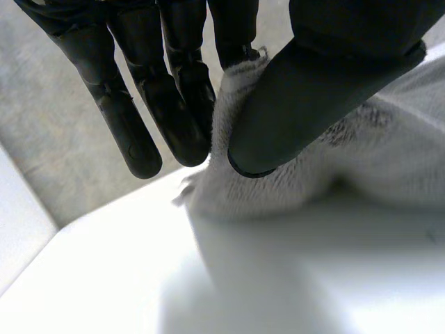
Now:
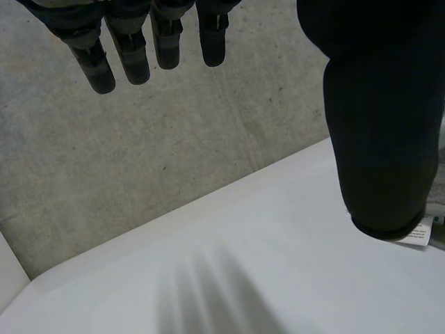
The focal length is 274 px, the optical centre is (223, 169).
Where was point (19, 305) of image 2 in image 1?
[52, 248]
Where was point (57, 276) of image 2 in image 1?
[84, 224]
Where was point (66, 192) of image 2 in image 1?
[86, 143]
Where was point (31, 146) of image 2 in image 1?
[48, 95]
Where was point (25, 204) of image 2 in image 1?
[47, 156]
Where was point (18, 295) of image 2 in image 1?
[49, 241]
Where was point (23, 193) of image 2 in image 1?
[44, 144]
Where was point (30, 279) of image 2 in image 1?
[58, 228]
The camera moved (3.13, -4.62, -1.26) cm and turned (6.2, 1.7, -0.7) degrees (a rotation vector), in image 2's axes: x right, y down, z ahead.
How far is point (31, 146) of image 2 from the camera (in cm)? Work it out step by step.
Same point in image 1: (48, 95)
Lens distortion: small
Corrected for the turn = (48, 95) rotated by (-6.2, -1.7, 0.7) degrees = (41, 123)
Disparity in y = 123 − 146 = -23 px
Pixels from centre = 123 − 169 = -46 px
Depth = (focal length × move down − pixels from centre × move ahead) ÷ disparity = (274 × (-4.62) − (-46) × (-1.26)) ÷ (-23) = (-1265.88 − 57.96) ÷ (-23) = -1323.84 ÷ (-23) = 57.6 cm
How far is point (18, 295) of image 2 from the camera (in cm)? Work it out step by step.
Same point in image 1: (49, 241)
Lens distortion: small
Corrected for the turn = (49, 241) rotated by (-6.2, -1.7, 0.7) degrees = (30, 273)
Disparity in y = 273 − 295 = -22 px
Pixels from centre = 273 − 169 = 104 px
Depth = (focal length × move down − pixels from centre × move ahead) ÷ disparity = (274 × (-4.62) − 104 × (-1.26)) ÷ (-22) = (-1265.88 − (-131.04)) ÷ (-22) = -1134.84 ÷ (-22) = 51.6 cm
